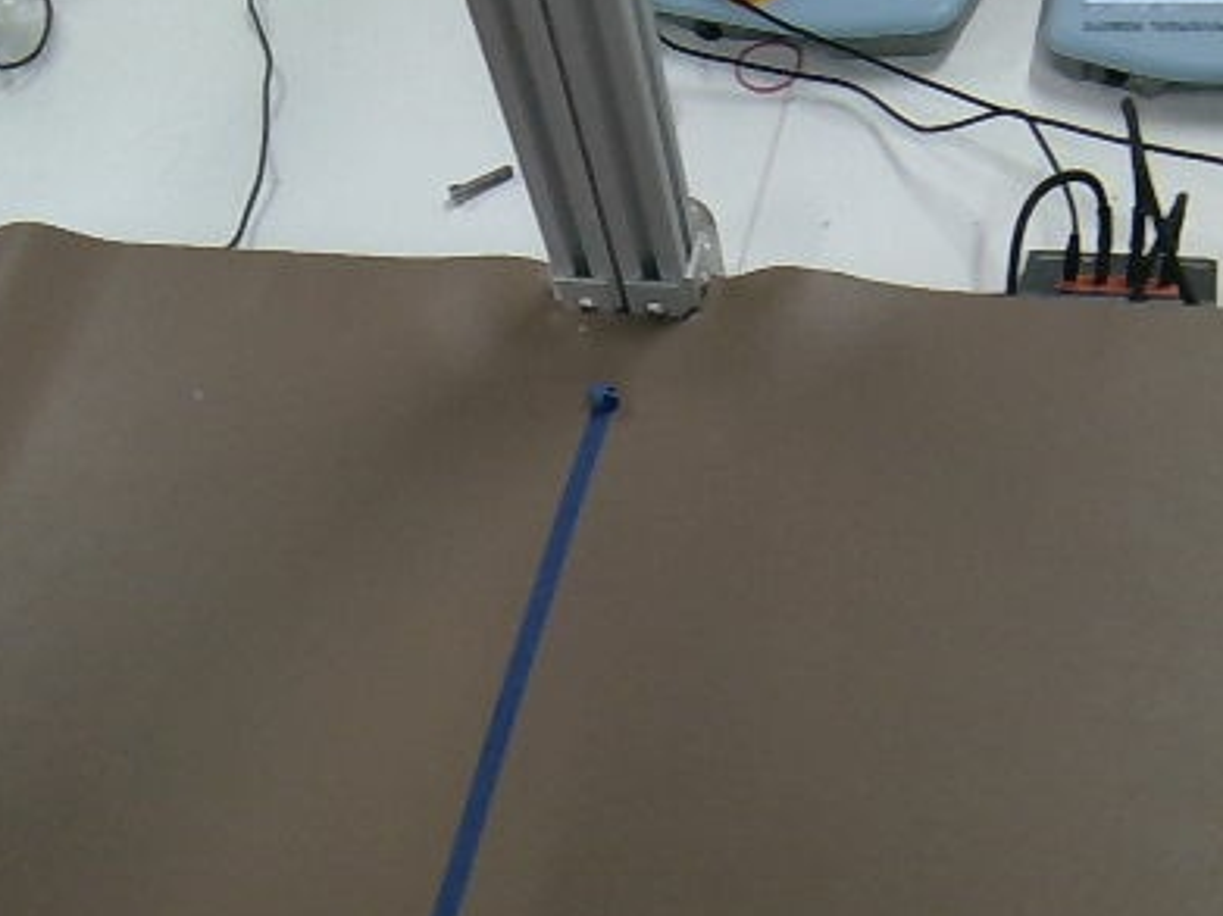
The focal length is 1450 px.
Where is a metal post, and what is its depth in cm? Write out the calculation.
Pixel: (580, 114)
Edges: (512, 138), (667, 89)
Span in pixels = sqrt((667 - 512)^2 + (138 - 89)^2) = 163 px
Physical span ≈ 6.7 cm
Depth = focal length * physical span / span in pixels = 1450 * 6.7 / 163 = 59.6 cm
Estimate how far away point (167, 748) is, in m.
0.624
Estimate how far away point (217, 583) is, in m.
0.661
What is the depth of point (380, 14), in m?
1.001
